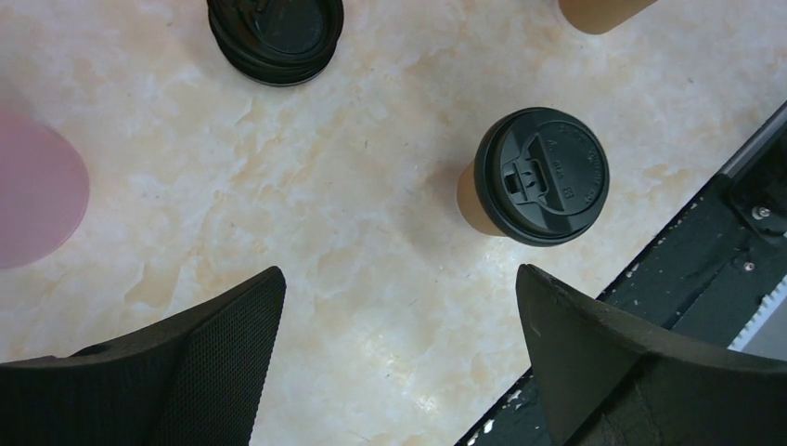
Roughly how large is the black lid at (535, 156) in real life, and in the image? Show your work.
Real span ≈ 8.5 cm
Edge pixels: (520, 110), (564, 242)
Apparent span = √((564 - 520)² + (242 - 110)²) = 139 px
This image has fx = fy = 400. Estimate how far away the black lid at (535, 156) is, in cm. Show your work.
Depth = focal length × real span / apparent span = 400 × 8.5 / 139 = 24.5 cm
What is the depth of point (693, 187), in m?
0.386
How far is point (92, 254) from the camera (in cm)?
28.3
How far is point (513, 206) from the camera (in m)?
0.232
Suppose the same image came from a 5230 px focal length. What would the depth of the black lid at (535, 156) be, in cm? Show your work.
Depth = focal length × real span / apparent span = 5230 × 8.5 / 139 = 319.8 cm
